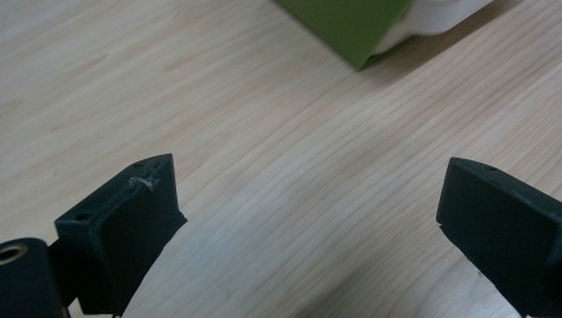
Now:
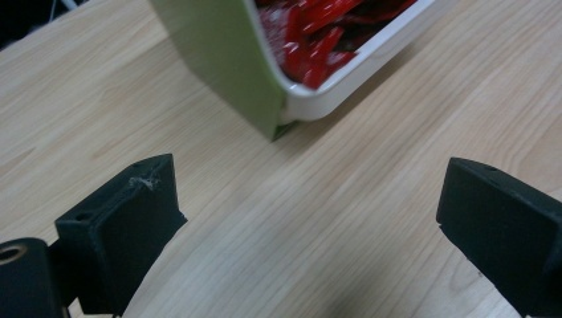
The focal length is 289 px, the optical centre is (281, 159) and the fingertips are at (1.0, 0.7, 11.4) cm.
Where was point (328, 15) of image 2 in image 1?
out of view
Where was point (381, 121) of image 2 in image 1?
[477, 63]
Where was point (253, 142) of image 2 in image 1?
[338, 69]
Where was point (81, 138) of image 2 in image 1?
[154, 50]
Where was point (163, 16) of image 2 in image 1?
out of view
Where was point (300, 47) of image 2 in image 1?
out of view
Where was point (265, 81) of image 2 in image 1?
out of view
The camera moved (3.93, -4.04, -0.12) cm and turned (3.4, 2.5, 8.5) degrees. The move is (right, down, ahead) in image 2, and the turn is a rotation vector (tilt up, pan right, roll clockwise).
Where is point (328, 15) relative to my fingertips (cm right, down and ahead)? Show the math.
Same point in image 1: out of view, so can't triangulate
Depth by eye ≈ 14.4 cm
Right of the camera = (x − centre x) × depth ÷ focal length = (328 − 281) × 14.4 ÷ 289 = 2.3 cm
Down from the camera = (y − centre y) × depth ÷ focal length = (15 − 159) × 14.4 ÷ 289 = -7.2 cm
From the fingertips = (right, down, depth) − fingertips = (2.3, -7.2, 14.4) − (1.0, 0.7, 11.4) = (1.3, -7.9, 3.0) cm
Would the fingertips close on that exact spot? no
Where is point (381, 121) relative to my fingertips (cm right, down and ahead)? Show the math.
Same point in image 1: (477, 63)
Lens distortion: small
Corrected for the turn = (477, 63) rotated by (-3.4, -2.5, -8.5) degrees = (441, 58)
Parallax in y = 58 − 121 = -63 px
Pixels from centre = 58 − 159 = -101 px
Depth = (focal length × move down − pixels from centre × move ahead) ÷ parallax = (289 × (-4.04) − (-101) × (-0.12)) ÷ (-63) = (-1167.56 − 12.12) ÷ (-63) = -1179.68 ÷ (-63) = 18.7 cm
Right of the camera = (x − centre x) × depth ÷ focal length = (381 − 281) × 18.7 ÷ 289 = 6.5 cm
Down from the camera = (y − centre y) × depth ÷ focal length = (121 − 159) × 18.7 ÷ 289 = -2.5 cm
From the fingertips = (right, down, depth) − fingertips = (6.5, -2.5, 18.7) − (1.0, 0.7, 11.4) = (5.5, -3.2, 7.3) cm
Would the fingertips close on that exact spot? no
